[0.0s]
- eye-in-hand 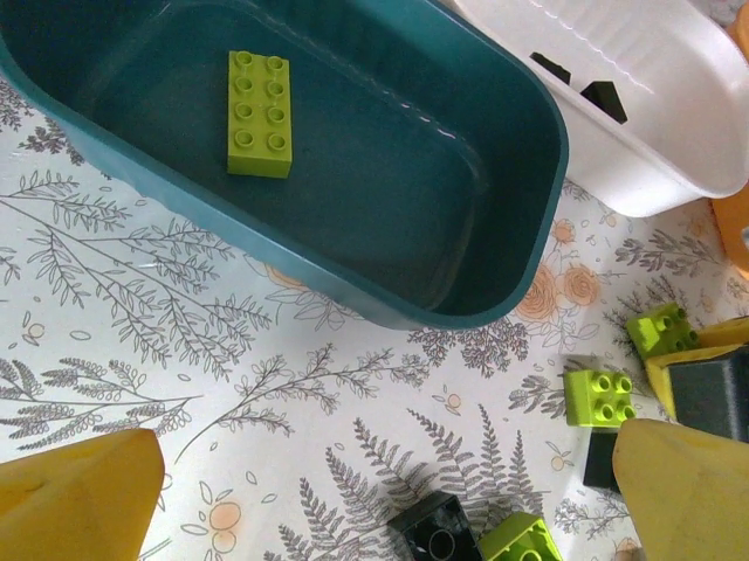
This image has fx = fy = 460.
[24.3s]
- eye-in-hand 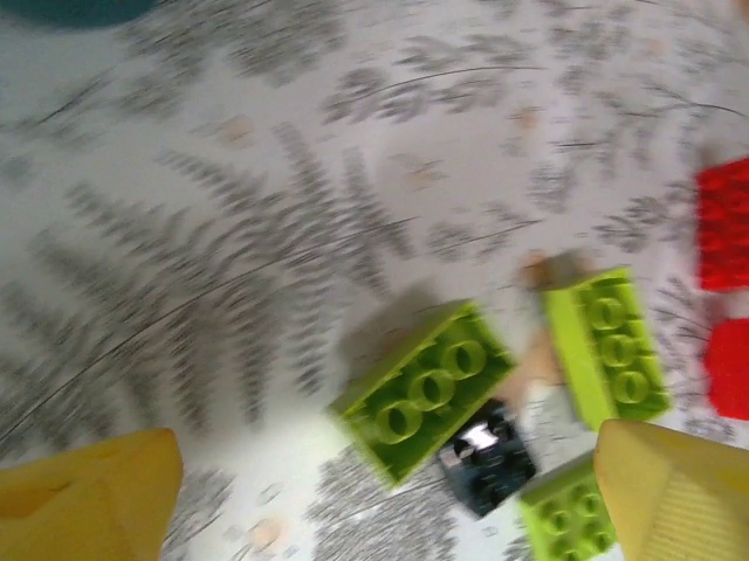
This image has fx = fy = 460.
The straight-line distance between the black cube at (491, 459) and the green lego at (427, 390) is 35 millimeters.
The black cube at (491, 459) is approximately 32 millimeters in width.
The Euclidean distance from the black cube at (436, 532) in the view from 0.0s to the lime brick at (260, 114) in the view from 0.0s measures 219 millimeters.
